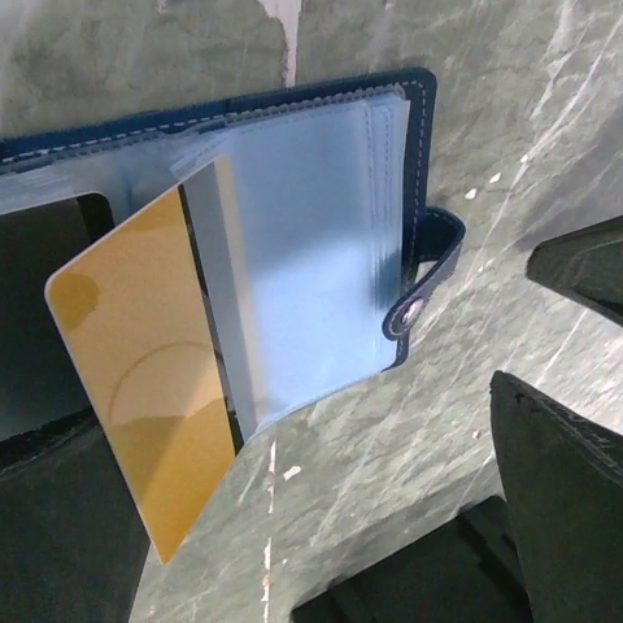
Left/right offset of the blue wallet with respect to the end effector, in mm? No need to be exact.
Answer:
left 7
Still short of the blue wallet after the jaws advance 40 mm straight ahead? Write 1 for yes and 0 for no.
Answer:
0
